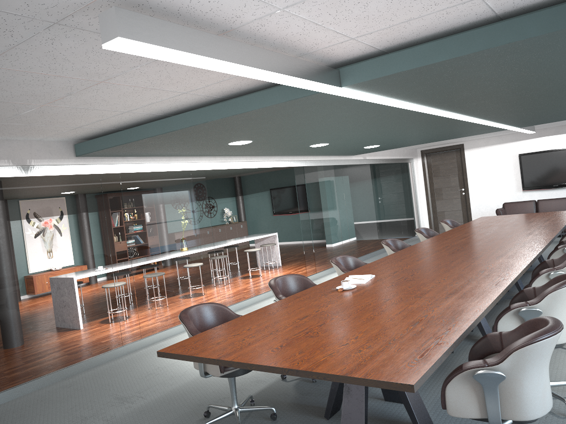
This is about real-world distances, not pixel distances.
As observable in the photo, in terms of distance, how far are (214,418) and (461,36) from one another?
8.64 ft

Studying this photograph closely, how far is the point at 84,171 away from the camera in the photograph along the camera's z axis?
15.9 ft

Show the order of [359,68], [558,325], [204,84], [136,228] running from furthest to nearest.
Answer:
[136,228], [204,84], [359,68], [558,325]

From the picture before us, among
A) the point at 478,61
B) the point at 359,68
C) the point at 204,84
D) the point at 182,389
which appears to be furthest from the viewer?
the point at 182,389

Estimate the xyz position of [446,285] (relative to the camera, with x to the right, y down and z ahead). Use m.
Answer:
(1.08, 0.48, 3.22)

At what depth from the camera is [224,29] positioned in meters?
2.19

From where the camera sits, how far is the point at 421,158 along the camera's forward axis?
1208cm

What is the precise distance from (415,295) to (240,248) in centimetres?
1202

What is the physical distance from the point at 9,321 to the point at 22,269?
44 cm

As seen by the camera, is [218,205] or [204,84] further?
[218,205]

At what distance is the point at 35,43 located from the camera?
209cm

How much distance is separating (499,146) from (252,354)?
10.3m

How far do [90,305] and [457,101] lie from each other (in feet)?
12.7

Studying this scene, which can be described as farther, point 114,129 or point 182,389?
point 114,129

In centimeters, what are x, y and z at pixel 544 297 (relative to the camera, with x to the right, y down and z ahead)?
(146, 48, 273)

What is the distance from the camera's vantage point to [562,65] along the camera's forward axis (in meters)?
3.12

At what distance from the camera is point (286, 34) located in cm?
236

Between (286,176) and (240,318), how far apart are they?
1162cm

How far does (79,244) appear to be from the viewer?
4.74 m

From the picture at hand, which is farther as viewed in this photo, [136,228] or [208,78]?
[136,228]

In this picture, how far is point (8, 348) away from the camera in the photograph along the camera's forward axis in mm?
4143

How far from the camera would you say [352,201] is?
935 centimetres

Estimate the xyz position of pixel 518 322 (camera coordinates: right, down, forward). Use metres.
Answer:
(1.36, 0.64, 2.83)
